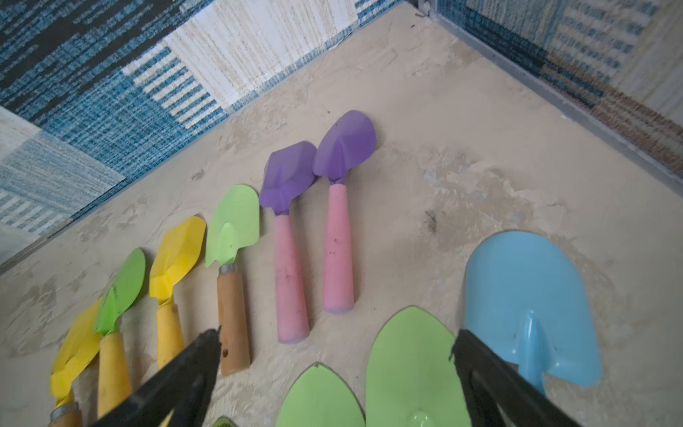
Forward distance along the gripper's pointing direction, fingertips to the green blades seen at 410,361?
around 4.8 cm
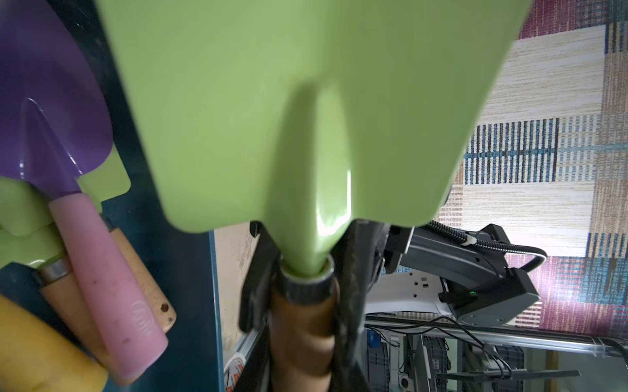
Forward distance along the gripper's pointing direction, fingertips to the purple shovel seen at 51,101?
around 7.5 cm
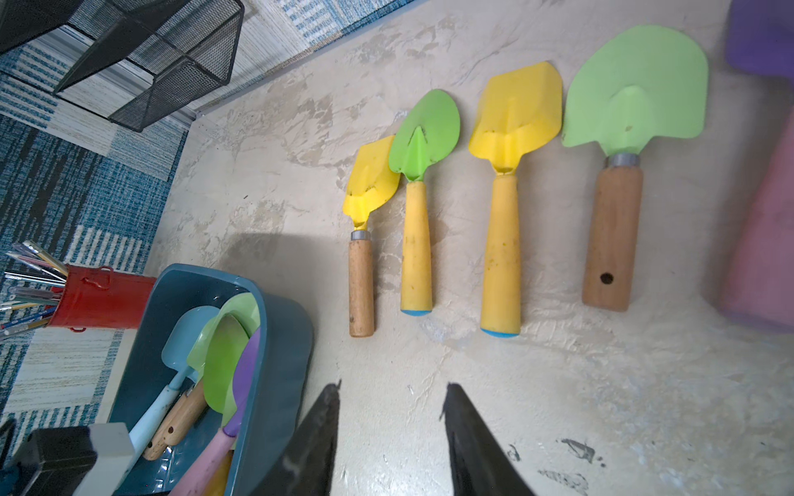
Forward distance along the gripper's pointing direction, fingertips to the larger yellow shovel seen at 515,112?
around 16.4 cm
